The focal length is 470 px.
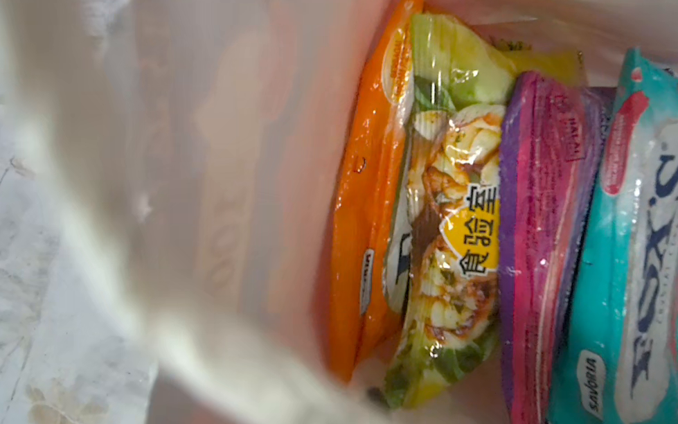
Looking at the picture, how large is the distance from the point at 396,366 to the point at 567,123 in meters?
0.10

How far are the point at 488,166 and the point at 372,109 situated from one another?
0.04 m

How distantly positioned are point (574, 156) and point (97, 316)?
0.974 feet

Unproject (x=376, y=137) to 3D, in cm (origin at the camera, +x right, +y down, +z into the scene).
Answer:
(1.4, -2.5, 16.3)

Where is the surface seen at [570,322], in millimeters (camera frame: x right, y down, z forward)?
(79, 34, 159)

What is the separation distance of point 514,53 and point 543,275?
0.253 ft

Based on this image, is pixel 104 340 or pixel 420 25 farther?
pixel 104 340

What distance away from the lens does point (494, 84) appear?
0.16m

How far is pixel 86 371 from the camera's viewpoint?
302 millimetres

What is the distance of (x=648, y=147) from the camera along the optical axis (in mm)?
139

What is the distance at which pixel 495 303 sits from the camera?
16.1 centimetres

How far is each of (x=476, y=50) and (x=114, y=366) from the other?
271 mm

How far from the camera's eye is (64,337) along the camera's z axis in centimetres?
31.5

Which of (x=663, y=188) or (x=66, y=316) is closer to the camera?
(x=663, y=188)

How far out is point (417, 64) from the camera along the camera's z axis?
0.16m

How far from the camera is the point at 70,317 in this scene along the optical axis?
0.32 meters

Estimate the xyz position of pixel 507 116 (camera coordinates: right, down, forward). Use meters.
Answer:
(0.057, -0.031, 0.152)

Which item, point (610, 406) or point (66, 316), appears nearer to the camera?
point (610, 406)

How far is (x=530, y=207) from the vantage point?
5.81 inches

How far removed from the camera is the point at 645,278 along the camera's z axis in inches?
5.71

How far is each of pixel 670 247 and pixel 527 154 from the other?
0.05m
